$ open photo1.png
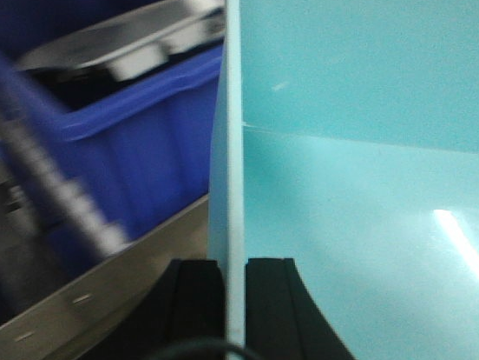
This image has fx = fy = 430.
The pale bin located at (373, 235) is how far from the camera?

218 mm.

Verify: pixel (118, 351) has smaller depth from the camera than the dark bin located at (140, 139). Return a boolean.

True

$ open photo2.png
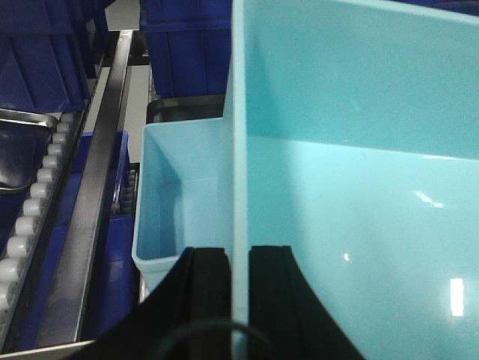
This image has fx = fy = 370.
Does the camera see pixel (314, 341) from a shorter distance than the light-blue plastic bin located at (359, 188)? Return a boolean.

True

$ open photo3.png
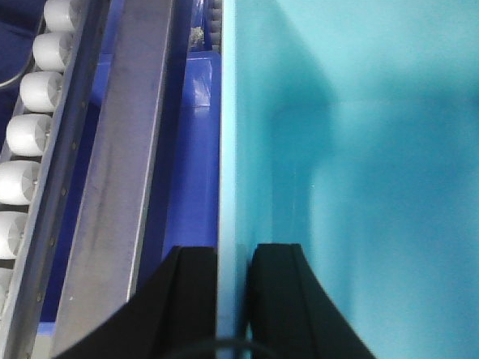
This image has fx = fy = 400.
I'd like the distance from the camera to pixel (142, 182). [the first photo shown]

421 mm.

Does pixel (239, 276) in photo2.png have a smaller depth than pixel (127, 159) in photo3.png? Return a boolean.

True

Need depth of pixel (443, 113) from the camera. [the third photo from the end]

230 mm.

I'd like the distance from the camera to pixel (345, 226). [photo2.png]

225 mm.

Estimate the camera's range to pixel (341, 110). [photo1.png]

227 mm.

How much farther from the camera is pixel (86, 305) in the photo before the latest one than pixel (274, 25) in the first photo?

213 mm.

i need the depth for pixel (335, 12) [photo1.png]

184 mm.

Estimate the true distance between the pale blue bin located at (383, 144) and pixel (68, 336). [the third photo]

188 mm.

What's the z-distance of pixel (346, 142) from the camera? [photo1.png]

244 mm.

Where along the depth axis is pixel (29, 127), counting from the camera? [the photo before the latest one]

698 mm.

